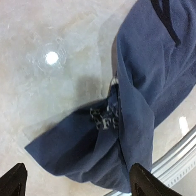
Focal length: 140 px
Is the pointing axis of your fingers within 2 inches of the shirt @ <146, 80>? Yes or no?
no

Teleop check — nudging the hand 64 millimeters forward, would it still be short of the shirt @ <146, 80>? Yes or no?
yes

